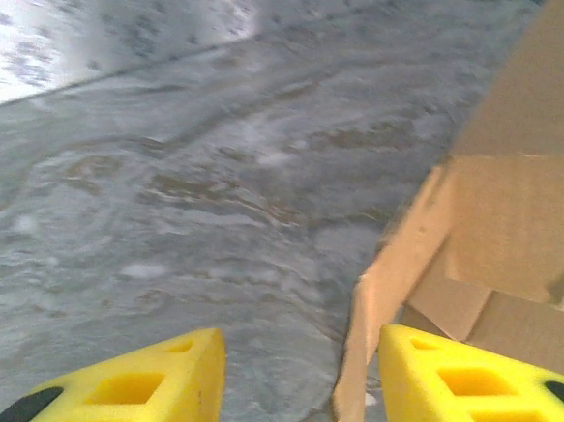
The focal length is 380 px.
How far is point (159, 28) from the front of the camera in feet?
1.401

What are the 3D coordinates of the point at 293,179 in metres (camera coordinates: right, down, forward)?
(0.011, -0.030, 0.353)

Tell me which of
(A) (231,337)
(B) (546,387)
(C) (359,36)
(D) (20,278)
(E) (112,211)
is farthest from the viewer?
(C) (359,36)

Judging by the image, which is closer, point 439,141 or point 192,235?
point 192,235

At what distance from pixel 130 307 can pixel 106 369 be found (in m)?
0.223

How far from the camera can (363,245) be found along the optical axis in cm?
31.3

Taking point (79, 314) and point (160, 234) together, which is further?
point (160, 234)

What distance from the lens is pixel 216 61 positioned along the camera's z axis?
1.501 feet

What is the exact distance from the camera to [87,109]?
1.311ft

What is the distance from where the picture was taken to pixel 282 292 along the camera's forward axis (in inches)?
11.32

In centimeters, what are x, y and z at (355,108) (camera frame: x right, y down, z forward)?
(8.1, -11.3, 41.5)

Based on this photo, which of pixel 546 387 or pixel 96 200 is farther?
pixel 96 200

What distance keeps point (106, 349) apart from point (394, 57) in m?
0.449

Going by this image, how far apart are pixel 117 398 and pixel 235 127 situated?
34.1 cm

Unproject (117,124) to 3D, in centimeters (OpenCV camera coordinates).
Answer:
(-16.7, -8.9, 38.8)

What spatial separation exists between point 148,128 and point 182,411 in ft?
1.183

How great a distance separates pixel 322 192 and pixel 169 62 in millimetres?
259

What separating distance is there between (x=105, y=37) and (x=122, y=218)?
0.712 feet

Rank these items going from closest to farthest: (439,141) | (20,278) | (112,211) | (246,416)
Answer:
(246,416) → (20,278) → (112,211) → (439,141)

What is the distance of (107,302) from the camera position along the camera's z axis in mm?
279

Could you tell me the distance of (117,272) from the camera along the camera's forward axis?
0.293 meters

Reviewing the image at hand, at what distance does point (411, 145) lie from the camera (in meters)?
0.385

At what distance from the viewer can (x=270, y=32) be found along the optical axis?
501mm
